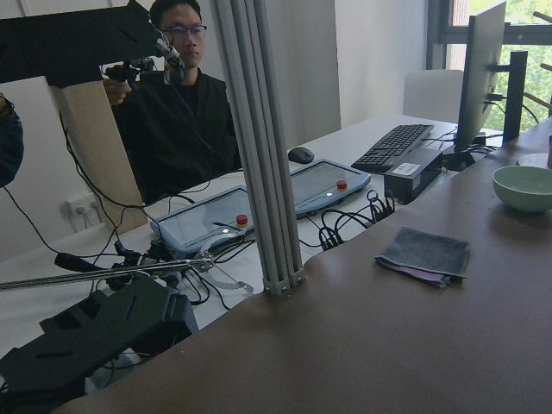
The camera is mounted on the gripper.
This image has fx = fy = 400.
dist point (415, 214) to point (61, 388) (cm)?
66.6 cm.
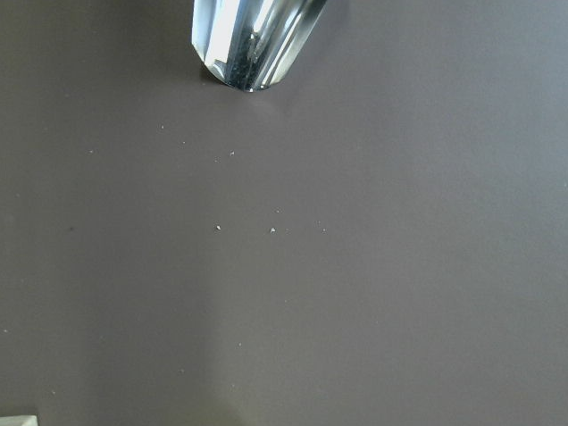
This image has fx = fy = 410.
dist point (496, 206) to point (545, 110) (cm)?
8.2 cm.
